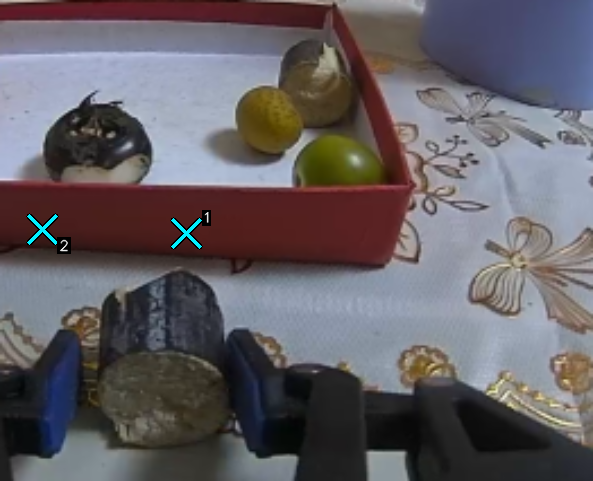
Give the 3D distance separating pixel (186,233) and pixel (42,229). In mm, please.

50

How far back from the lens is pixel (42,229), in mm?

189

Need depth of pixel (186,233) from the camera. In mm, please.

195

